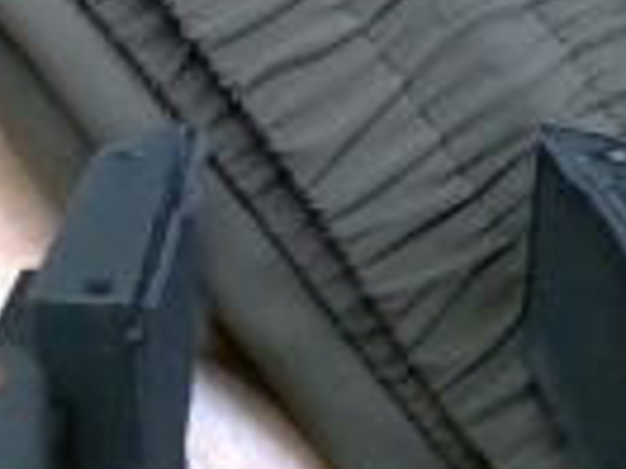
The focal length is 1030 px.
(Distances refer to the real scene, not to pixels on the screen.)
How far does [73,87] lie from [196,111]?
0.61 inches

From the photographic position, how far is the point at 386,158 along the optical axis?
11.5cm

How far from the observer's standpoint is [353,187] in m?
0.114

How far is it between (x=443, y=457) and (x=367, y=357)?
15mm

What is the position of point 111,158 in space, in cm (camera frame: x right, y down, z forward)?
(-1.9, -0.7, 9.4)

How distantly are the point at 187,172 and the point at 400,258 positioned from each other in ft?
0.092

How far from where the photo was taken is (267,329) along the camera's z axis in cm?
12.3

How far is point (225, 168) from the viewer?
12.3 cm

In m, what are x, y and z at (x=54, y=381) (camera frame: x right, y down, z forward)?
(-0.019, 0.010, 0.074)

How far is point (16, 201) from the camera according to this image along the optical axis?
0.471 ft

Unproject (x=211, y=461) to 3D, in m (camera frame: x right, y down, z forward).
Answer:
(-0.013, 0.029, 0.133)

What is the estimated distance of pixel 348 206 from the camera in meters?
0.113

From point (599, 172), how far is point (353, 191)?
0.031 meters

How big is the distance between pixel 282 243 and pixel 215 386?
0.026 metres

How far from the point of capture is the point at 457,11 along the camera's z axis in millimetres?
119

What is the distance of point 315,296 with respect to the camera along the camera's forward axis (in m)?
0.122

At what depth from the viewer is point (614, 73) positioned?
0.394 ft
